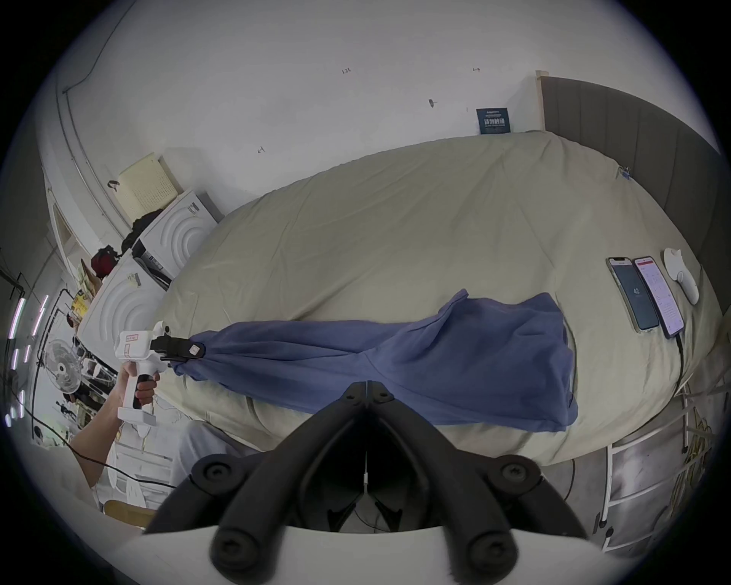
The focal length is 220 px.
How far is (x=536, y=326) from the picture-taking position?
204 mm

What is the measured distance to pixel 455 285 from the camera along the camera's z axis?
309 mm

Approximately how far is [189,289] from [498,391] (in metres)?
1.010

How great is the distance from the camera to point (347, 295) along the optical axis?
37.1 cm

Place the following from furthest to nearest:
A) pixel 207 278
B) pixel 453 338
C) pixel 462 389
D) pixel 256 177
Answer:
pixel 256 177, pixel 207 278, pixel 453 338, pixel 462 389

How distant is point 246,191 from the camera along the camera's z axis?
127.3 centimetres

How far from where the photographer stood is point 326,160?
3.525 ft

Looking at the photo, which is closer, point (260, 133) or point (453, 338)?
point (453, 338)

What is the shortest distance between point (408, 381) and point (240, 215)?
1260 millimetres

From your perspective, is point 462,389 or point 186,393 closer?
point 462,389

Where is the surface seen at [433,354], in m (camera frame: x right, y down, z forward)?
(0.078, 0.072, 0.237)

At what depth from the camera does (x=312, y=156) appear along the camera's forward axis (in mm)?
1065

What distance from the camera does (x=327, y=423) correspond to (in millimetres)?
69

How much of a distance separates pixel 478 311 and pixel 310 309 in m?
0.275

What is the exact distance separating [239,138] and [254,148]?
0.442 feet

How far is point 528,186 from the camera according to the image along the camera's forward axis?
38.3 centimetres

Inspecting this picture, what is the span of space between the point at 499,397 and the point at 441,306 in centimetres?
14.9

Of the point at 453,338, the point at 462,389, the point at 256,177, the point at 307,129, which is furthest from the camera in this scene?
the point at 256,177

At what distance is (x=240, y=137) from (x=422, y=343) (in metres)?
1.509

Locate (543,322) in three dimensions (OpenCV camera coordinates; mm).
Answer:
(215, 36, 202)

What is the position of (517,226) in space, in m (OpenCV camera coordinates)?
(0.288, -0.125, 0.331)

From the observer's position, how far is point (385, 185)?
23.55 inches

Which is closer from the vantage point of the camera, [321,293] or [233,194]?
[321,293]
